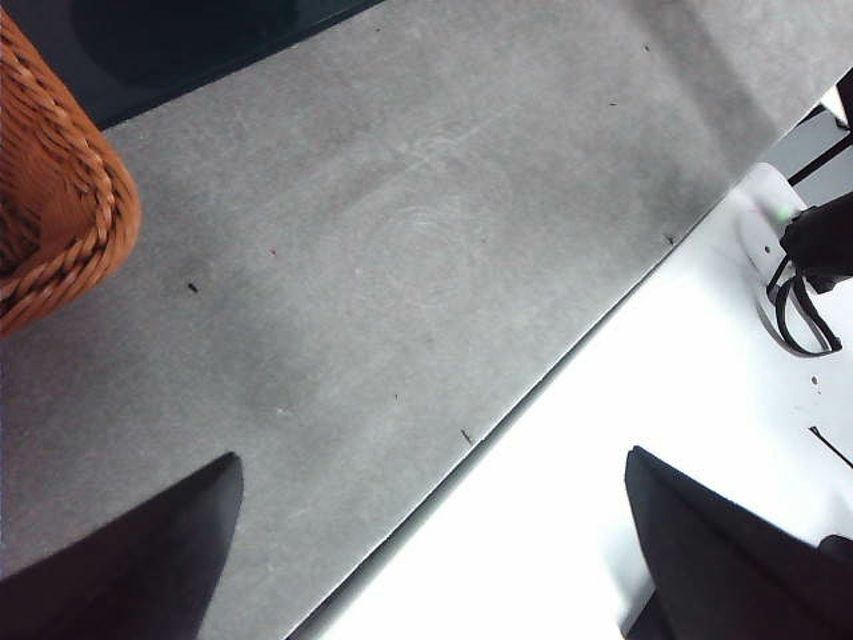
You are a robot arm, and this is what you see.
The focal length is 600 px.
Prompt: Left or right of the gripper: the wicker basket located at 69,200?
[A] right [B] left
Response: [B] left

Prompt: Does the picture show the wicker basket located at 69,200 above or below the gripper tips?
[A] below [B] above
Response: [B] above

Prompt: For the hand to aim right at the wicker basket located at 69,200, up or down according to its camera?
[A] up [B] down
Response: [A] up

